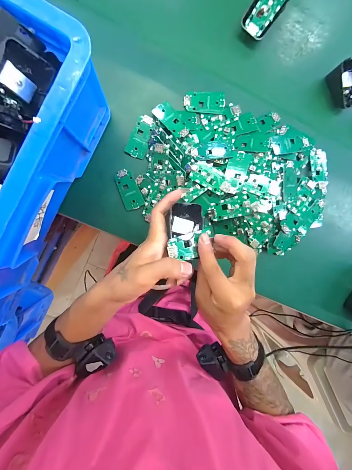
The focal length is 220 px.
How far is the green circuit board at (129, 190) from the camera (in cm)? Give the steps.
Edges: (121, 169), (136, 209)
Actual size: about 6.9 cm
Apparent size = sqrt((136 - 121)^2 + (209 - 169)^2) = 43 px
Distance = focal length * actual size / apparent size = 220 * 6.9 / 43 = 35.3 cm
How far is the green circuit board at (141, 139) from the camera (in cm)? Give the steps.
Edges: (149, 116), (133, 157)
Actual size: about 7.1 cm
Apparent size = sqrt((149 - 133)^2 + (157 - 116)^2) = 44 px
Distance = focal length * actual size / apparent size = 220 * 7.1 / 44 = 35.5 cm
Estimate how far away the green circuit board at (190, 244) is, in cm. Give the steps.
Edges: (166, 246), (210, 235)
Actual size: about 5.4 cm
Apparent size = sqrt((210 - 166)^2 + (246 - 235)^2) = 45 px
Distance = focal length * actual size / apparent size = 220 * 5.4 / 45 = 26.4 cm
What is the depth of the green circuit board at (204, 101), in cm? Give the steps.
Edges: (183, 102), (225, 103)
Actual size: about 6.7 cm
Apparent size = sqrt((225 - 183)^2 + (103 - 102)^2) = 42 px
Distance = focal length * actual size / apparent size = 220 * 6.7 / 42 = 35.1 cm
